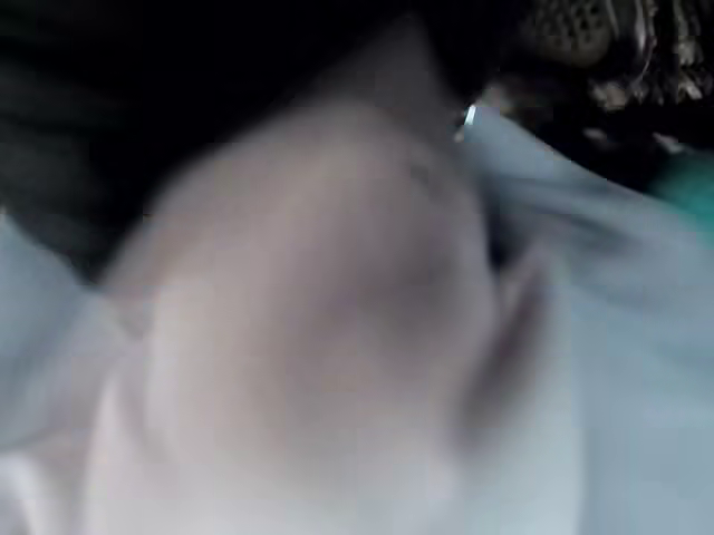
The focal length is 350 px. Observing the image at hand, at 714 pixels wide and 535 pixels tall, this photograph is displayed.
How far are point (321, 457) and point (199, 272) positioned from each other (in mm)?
36

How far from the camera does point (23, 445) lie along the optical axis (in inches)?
2.43

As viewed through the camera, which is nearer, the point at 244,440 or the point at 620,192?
the point at 244,440

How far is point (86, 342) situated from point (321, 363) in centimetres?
4.4

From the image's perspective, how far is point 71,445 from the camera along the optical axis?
0.06 meters

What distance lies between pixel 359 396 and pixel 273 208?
3.3cm

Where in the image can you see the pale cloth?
(314, 336)

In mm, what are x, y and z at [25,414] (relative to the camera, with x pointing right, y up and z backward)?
(-59, -24, -66)

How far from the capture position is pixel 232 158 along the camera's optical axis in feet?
0.19

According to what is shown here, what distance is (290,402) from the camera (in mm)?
58

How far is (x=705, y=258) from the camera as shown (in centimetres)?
6.7

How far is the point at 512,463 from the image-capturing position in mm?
44

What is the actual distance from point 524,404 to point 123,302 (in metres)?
0.06

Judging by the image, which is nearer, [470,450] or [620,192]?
[470,450]

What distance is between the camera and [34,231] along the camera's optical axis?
64 mm

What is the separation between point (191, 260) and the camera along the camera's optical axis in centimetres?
6.1

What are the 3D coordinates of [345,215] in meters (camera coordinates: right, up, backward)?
(0.001, 0.011, -0.054)
